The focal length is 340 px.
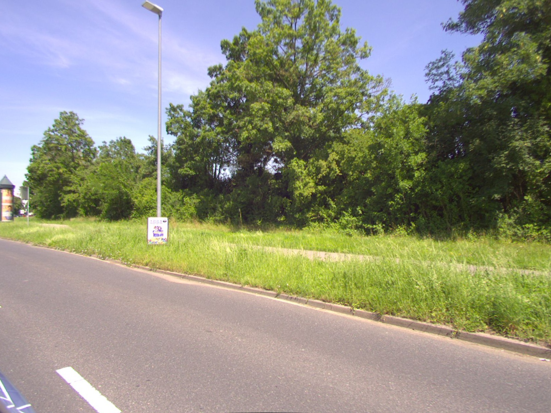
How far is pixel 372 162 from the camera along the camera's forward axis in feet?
62.2

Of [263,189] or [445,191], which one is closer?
[445,191]

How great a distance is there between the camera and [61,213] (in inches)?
2292

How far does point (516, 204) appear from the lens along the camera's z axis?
15.0 meters

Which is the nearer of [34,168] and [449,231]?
[449,231]

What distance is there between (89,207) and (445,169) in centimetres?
4908

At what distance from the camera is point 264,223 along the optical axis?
82.3ft

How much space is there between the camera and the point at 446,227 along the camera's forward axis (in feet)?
55.0

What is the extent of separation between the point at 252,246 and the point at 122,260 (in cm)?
485

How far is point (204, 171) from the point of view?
35.4 meters

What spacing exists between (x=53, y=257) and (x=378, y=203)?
15055 mm

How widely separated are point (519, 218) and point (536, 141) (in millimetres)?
3158

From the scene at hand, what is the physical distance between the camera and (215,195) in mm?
31805

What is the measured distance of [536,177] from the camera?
14694 millimetres

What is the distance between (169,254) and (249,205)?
17560 mm

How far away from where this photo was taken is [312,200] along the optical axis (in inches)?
903

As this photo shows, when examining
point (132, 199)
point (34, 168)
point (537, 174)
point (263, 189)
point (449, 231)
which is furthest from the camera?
point (34, 168)

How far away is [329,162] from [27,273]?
52.4ft

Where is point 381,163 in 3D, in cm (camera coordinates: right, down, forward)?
(621, -247, 2031)

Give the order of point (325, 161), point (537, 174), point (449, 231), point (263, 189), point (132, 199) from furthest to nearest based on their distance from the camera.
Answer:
1. point (132, 199)
2. point (263, 189)
3. point (325, 161)
4. point (449, 231)
5. point (537, 174)

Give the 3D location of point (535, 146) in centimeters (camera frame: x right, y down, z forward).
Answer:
(1146, -259, 1538)

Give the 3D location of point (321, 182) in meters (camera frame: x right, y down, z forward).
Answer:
(3.07, -1.55, 22.99)

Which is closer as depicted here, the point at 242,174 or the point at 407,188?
the point at 407,188
